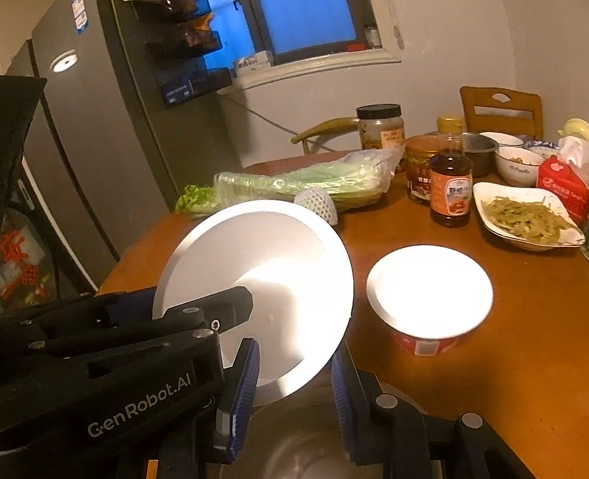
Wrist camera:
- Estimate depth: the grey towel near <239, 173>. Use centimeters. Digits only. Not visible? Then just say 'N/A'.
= N/A
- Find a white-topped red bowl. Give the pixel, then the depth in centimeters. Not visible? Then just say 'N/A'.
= <429, 294>, 24.6 cm
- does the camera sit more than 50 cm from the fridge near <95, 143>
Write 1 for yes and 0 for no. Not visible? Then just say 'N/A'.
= 1.
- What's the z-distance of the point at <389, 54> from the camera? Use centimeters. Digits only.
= 107.0
